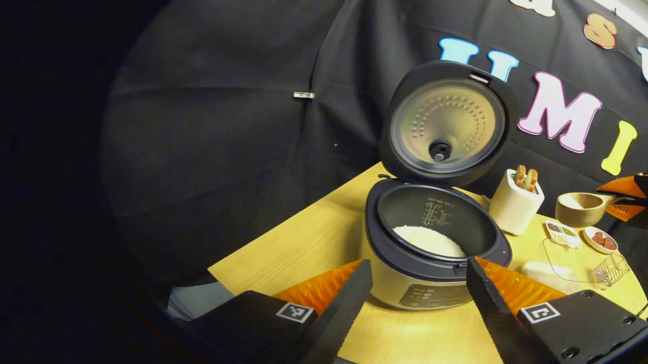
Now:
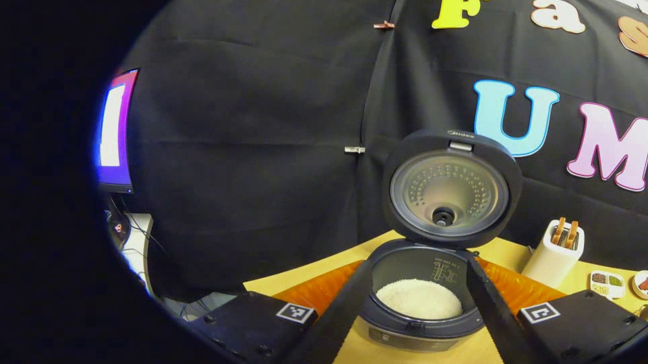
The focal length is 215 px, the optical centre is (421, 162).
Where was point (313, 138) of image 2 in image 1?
[265, 82]
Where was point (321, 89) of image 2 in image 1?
[282, 29]
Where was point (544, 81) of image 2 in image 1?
[506, 48]
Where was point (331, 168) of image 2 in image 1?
[277, 114]
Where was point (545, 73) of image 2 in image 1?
[509, 42]
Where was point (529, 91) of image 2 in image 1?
[492, 53]
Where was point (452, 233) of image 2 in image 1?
[444, 169]
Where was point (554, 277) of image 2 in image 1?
[521, 221]
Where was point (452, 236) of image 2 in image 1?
[444, 173]
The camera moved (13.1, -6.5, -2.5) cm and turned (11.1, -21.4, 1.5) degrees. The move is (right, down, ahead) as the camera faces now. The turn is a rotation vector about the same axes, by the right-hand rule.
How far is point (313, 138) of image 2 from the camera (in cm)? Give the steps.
Same point in image 1: (265, 82)
Lens distortion: too large to triangulate
Depth: about 77.9 cm
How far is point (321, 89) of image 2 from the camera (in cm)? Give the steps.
Same point in image 1: (282, 29)
Lens distortion: too large to triangulate
Depth: about 74.3 cm
